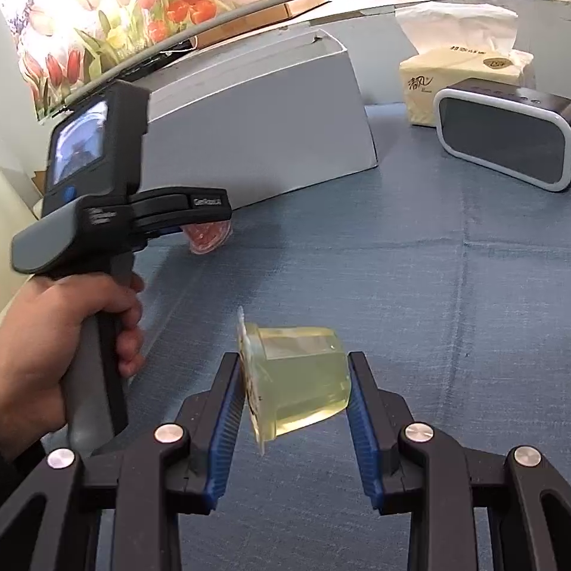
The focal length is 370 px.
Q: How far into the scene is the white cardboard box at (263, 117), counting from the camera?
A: around 303mm
